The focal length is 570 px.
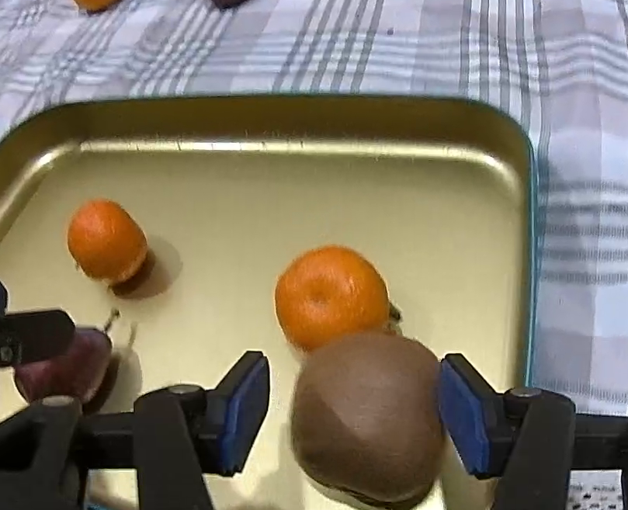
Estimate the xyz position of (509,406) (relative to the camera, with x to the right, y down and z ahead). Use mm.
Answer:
(35, 28, 97)

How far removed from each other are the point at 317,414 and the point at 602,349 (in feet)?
0.435

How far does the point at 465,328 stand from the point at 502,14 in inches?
7.81

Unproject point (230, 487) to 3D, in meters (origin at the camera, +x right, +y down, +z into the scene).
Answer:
(-0.033, 0.090, 0.211)

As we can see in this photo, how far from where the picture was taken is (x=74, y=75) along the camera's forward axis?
1.170ft

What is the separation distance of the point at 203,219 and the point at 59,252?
88 mm

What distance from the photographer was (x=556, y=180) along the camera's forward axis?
244 millimetres

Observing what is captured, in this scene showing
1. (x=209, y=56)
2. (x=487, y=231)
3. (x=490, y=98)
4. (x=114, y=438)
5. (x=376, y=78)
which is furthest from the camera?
(x=209, y=56)

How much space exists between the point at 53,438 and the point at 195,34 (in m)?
0.332

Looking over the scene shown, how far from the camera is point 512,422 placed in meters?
0.095

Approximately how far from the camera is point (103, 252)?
0.250 meters

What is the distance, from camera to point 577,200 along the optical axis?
0.782 feet

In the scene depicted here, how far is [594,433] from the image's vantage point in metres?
0.083

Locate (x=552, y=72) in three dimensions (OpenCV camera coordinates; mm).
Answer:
(122, -93, 269)

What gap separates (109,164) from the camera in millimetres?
329

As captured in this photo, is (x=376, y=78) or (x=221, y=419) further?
(x=376, y=78)

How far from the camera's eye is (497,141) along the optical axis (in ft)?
0.840

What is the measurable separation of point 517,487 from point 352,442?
77 mm

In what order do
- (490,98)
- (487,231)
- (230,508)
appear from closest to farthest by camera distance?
(230,508), (487,231), (490,98)

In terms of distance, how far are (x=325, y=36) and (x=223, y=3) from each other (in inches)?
3.61

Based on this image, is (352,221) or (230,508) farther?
(352,221)

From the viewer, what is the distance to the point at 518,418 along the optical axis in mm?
95

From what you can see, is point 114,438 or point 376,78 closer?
point 114,438
